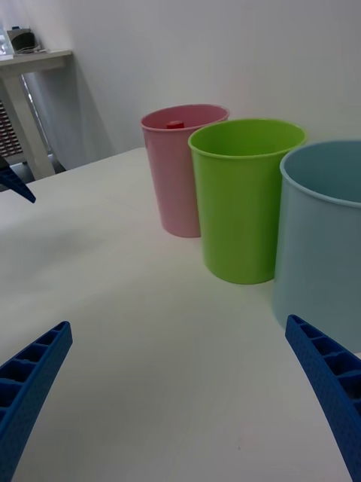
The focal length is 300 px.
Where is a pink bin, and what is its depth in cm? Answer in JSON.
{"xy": [165, 138], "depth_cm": 48.8}
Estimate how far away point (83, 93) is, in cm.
151.7
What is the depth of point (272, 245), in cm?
44.4
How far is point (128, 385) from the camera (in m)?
0.371
